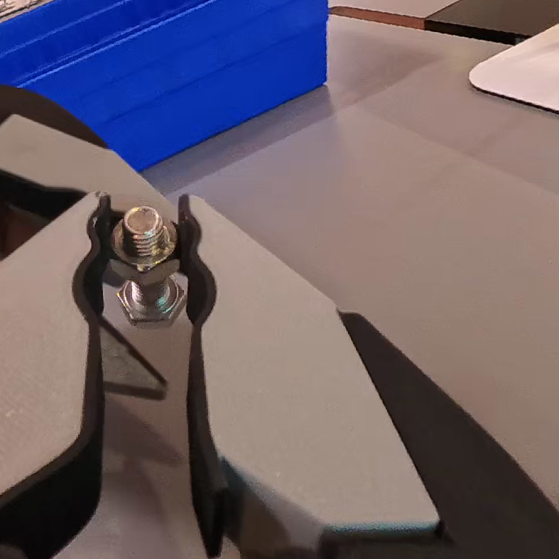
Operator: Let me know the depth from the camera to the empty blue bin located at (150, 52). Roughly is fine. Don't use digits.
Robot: thirty-seven centimetres
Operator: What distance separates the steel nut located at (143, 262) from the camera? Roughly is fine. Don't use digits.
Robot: thirteen centimetres
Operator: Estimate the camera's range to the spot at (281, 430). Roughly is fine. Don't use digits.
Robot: eight centimetres
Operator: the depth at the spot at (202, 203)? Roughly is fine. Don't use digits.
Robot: thirteen centimetres
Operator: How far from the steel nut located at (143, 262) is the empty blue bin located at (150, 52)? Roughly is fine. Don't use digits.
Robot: twenty-nine centimetres
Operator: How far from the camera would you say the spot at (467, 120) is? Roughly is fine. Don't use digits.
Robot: forty-one centimetres
